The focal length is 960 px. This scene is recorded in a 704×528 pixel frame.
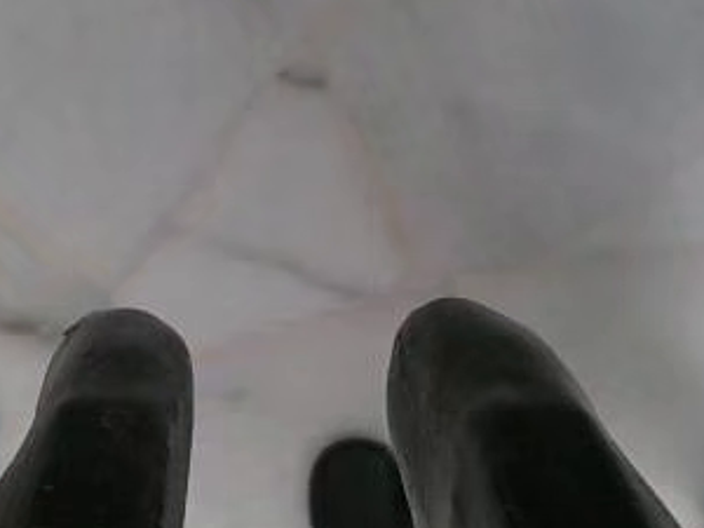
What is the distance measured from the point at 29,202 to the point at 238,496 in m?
0.246

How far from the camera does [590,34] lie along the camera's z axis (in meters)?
0.654

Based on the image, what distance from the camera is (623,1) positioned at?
0.655m

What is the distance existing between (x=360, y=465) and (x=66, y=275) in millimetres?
235

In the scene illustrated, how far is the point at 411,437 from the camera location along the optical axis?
0.093 m

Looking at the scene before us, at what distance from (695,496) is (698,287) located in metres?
0.138

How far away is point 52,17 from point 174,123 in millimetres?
111

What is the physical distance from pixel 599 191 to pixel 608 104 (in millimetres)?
57

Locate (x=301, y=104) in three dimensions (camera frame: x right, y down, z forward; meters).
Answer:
(-0.035, -0.106, 0.644)

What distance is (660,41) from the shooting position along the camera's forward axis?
65.7cm

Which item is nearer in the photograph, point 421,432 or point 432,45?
point 421,432

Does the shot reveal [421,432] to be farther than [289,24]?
No

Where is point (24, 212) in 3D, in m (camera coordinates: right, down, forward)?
(-0.224, -0.035, 0.635)

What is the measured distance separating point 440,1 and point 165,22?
7.19 inches

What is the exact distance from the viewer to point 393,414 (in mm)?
104

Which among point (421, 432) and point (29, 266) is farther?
point (29, 266)

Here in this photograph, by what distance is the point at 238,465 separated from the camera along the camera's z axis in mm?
641

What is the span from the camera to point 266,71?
64.3 centimetres

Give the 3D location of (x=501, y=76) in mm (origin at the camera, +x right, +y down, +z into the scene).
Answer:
(96, -123, 651)

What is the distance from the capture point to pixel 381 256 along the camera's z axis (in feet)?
2.120

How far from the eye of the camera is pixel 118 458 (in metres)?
0.066
